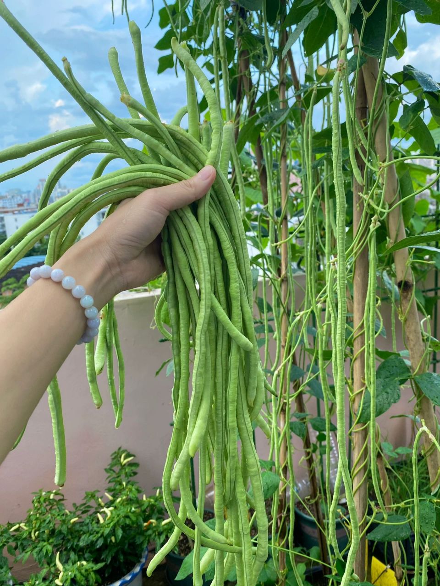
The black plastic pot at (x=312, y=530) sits 220.1cm from the camera.
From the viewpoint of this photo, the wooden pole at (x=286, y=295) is 150.9cm away.
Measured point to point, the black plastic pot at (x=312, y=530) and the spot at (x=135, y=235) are 169.3cm apart.
